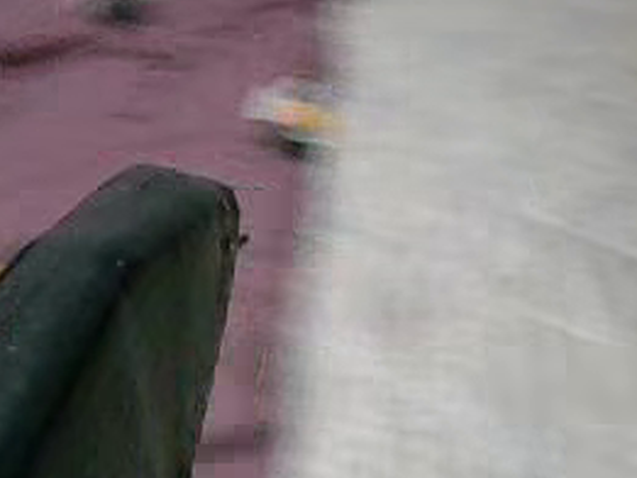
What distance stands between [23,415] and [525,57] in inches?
37.25

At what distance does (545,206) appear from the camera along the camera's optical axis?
0.757 m

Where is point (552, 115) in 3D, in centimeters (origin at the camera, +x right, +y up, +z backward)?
(20.9, 11.0, -86.5)

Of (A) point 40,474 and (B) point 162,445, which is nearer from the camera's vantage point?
(A) point 40,474

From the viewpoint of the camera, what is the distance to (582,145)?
0.822 m

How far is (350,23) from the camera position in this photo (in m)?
1.077

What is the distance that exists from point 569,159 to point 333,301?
0.806 ft

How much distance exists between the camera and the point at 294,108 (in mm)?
897

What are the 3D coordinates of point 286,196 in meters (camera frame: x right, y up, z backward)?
(-0.022, 0.034, -0.789)

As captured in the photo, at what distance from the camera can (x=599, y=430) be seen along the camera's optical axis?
0.572 metres

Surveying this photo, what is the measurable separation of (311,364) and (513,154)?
280 millimetres

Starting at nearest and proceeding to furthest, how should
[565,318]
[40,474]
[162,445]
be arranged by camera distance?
[40,474]
[162,445]
[565,318]

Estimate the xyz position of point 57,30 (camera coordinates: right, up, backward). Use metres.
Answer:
(-0.250, 0.206, -1.009)

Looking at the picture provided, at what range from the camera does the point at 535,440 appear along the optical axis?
573 mm

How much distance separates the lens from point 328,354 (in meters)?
0.659

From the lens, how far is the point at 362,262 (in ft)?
2.401

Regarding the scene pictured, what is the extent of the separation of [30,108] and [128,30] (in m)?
0.135

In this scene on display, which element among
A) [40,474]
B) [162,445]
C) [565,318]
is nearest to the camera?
[40,474]

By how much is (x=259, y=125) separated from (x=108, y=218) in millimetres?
795

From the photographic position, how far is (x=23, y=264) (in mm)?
82

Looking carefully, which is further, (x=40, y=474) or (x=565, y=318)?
(x=565, y=318)
